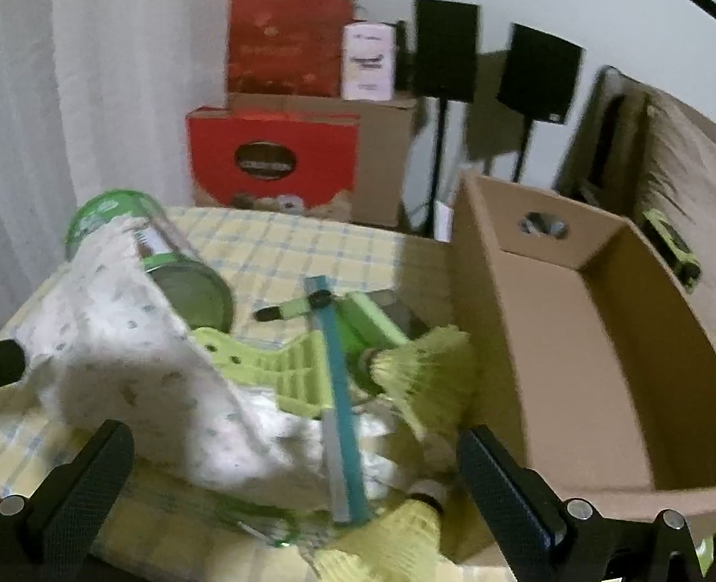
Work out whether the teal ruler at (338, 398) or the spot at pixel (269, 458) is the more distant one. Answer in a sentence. I'd go with the teal ruler at (338, 398).
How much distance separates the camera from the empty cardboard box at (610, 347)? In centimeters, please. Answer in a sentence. The camera is 33.4 centimeters from the empty cardboard box at (610, 347).
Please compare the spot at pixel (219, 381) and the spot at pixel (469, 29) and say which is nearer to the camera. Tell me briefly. Closer: the spot at pixel (219, 381)
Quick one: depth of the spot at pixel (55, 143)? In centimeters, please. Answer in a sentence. The depth is 32.3 centimeters.
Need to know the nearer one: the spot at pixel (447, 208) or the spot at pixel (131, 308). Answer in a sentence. Pretty sure it's the spot at pixel (131, 308).
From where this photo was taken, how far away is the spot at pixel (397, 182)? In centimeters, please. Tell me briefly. 75.4 centimeters.
